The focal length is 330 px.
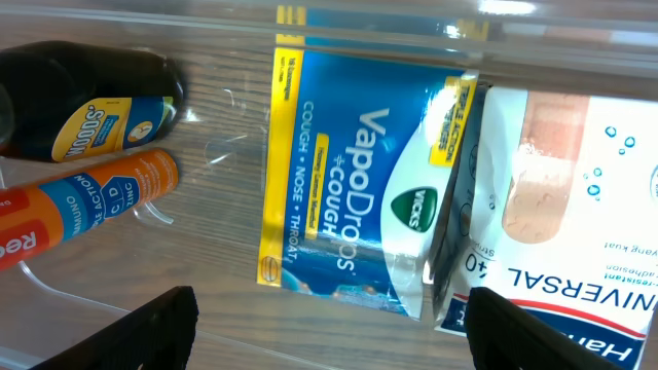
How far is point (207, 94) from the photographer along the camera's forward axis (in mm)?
183

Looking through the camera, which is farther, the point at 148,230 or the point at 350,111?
the point at 148,230

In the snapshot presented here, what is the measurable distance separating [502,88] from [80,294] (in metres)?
0.303

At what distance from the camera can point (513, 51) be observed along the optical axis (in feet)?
0.482

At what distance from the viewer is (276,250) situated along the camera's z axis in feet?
0.539

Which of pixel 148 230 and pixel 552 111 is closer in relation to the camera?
pixel 552 111

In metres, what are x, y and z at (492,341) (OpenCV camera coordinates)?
(0.039, 0.037, 0.078)

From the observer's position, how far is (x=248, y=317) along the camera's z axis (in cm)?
22.2

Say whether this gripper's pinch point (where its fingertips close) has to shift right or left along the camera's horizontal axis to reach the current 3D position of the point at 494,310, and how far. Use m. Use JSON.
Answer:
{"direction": "right", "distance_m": 0.040}

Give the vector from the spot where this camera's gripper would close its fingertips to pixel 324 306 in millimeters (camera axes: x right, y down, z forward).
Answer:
(-1, 42, 112)

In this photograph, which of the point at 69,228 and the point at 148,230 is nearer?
the point at 69,228

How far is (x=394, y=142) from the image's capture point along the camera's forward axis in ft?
0.435

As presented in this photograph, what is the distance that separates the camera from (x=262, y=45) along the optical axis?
6.67 inches

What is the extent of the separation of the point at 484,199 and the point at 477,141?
0.074 ft

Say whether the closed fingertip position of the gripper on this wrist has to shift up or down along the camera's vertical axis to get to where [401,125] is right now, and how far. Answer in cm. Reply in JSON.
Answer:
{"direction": "up", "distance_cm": 5.7}

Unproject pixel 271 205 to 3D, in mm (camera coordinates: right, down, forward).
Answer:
(-25, 10, 156)

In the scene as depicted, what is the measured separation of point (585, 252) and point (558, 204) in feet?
0.067

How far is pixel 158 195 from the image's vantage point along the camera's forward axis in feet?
0.624

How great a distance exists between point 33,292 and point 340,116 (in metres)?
0.290

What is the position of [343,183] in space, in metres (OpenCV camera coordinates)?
(0.008, 0.000, 0.143)

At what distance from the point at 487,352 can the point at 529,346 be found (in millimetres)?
20

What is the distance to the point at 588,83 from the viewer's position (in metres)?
0.144

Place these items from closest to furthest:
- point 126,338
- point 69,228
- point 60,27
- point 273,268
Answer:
point 126,338 < point 69,228 < point 273,268 < point 60,27

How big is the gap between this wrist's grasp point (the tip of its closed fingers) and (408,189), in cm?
6.3

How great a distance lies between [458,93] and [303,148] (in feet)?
0.210

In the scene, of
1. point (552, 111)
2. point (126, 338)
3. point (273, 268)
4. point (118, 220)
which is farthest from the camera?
point (118, 220)

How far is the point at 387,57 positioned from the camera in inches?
6.27
